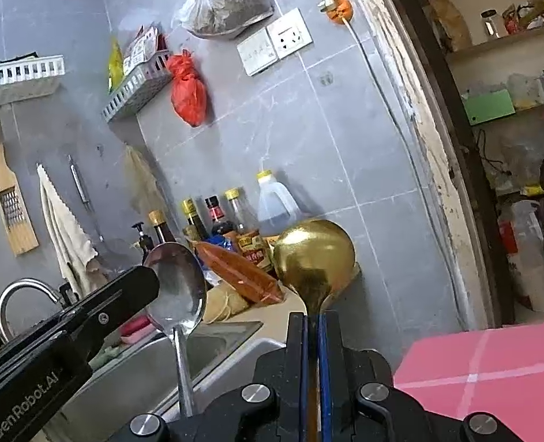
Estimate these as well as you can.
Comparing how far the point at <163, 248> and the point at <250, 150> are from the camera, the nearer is the point at <163, 248>.
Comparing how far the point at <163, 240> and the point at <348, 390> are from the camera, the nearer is the point at <348, 390>.
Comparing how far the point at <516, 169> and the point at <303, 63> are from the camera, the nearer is the point at <303, 63>.
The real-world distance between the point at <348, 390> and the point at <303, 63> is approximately 694 mm.
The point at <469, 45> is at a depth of 1479 mm.
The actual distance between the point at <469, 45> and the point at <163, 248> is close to 1930 mm.
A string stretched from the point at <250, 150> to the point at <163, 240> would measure 286 mm.
